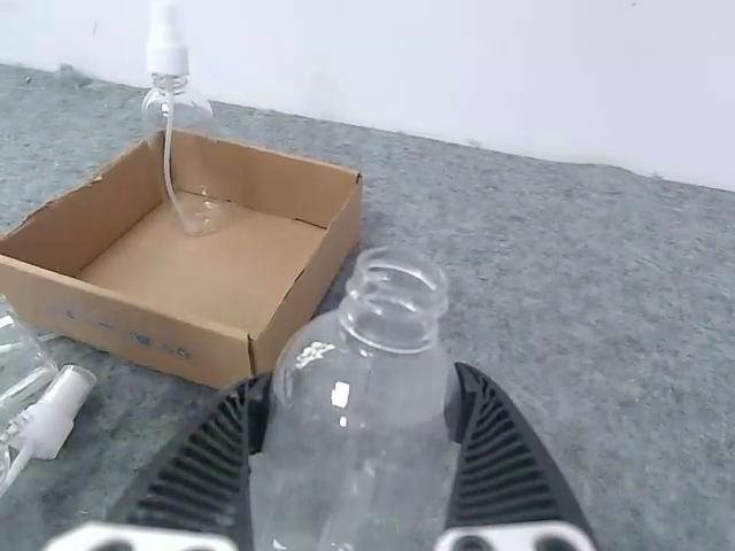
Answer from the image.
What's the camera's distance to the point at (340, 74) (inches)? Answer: 20.0 in
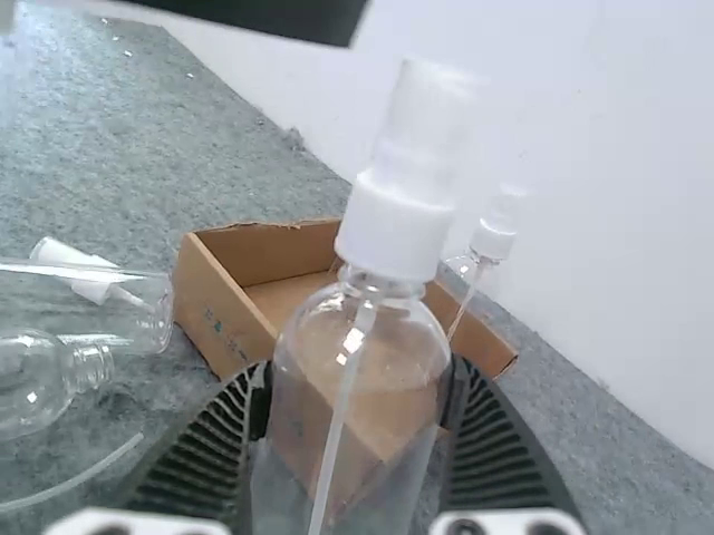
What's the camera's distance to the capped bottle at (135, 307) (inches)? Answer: 11.2 in
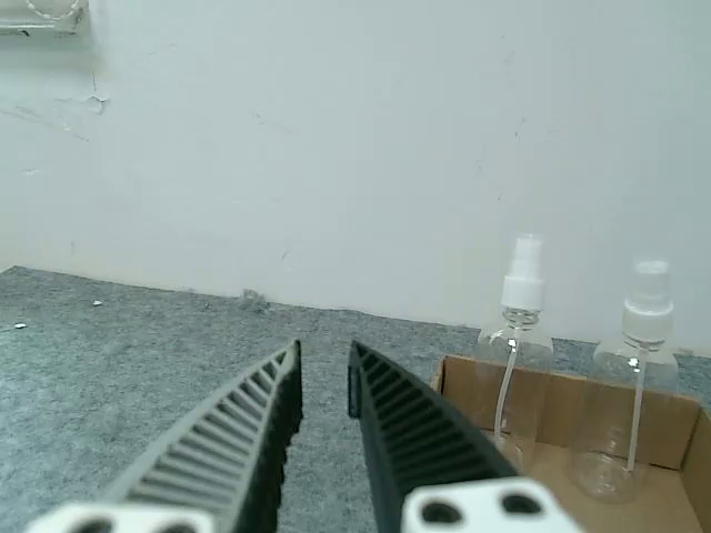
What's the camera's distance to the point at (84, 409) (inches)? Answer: 14.0 in
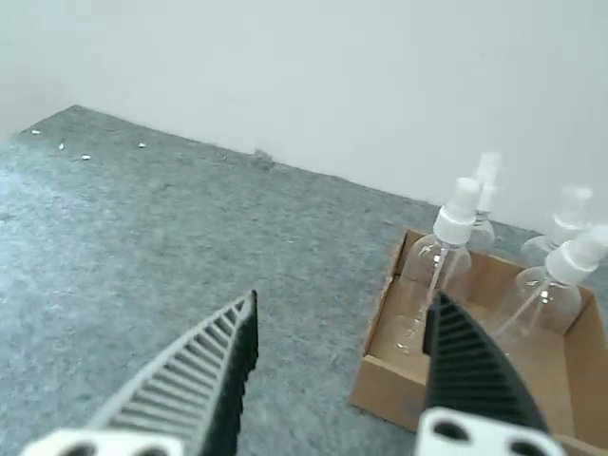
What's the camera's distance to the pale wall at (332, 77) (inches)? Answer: 18.9 in
